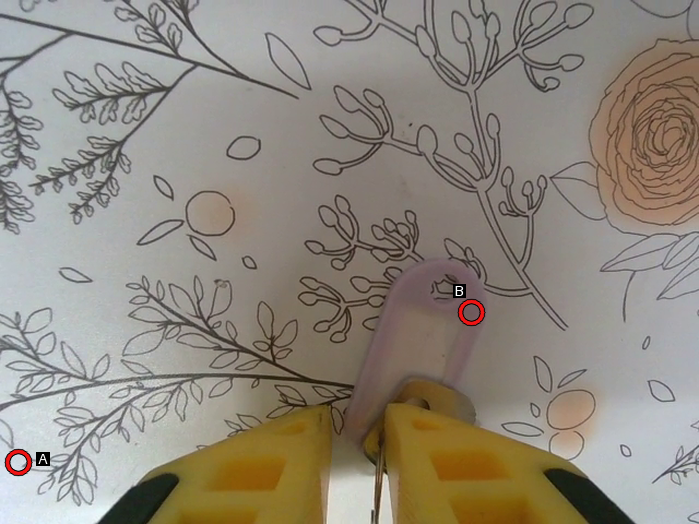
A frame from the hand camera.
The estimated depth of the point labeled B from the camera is 9.2 centimetres.
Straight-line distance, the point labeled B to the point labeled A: 9.9 centimetres.
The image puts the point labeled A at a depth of 8.6 centimetres.
